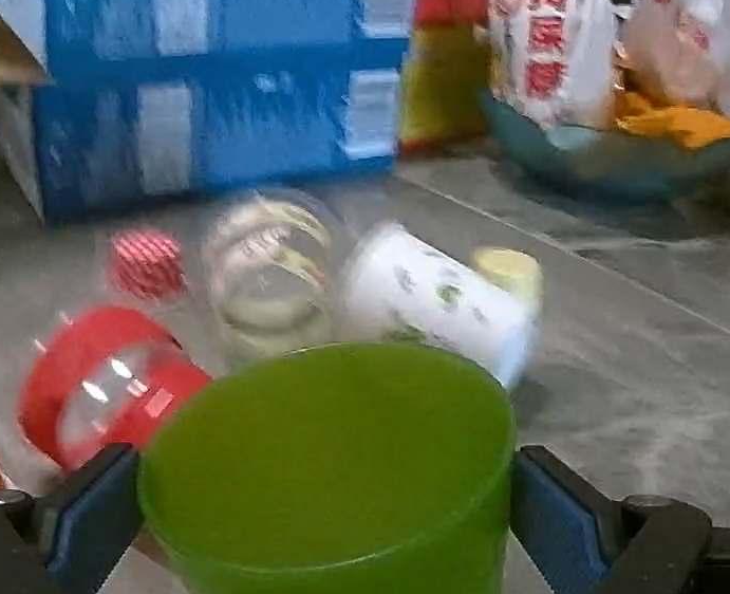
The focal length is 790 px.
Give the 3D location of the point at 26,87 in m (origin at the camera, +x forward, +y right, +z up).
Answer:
(0.478, -0.224, 0.139)

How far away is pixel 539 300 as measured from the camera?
1.488ft

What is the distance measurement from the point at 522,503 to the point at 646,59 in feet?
1.941

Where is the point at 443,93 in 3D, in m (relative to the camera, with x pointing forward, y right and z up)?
(0.708, 0.073, 0.186)

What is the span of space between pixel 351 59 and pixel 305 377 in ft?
1.573

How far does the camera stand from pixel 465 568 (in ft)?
0.425

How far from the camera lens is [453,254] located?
53.0 centimetres

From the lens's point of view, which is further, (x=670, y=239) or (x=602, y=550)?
(x=670, y=239)

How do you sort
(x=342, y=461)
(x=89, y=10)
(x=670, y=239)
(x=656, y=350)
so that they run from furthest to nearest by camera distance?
(x=670, y=239) > (x=89, y=10) > (x=656, y=350) > (x=342, y=461)

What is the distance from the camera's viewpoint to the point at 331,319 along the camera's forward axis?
370 mm

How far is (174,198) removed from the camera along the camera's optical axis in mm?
566

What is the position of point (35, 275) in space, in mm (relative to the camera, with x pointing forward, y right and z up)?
(452, -200, 13)

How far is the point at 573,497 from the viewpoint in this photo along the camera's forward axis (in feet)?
0.406

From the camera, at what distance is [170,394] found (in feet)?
0.859

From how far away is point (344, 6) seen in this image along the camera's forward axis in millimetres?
582

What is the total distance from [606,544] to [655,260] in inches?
18.39

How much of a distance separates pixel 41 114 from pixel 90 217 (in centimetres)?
8.6

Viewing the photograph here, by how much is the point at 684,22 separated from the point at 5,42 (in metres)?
0.526

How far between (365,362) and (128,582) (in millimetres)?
142

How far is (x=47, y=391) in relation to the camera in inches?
10.35

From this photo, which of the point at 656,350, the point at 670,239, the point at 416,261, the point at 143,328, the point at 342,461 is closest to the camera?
the point at 342,461

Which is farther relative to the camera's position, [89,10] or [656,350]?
[89,10]

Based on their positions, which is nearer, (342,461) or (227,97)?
(342,461)
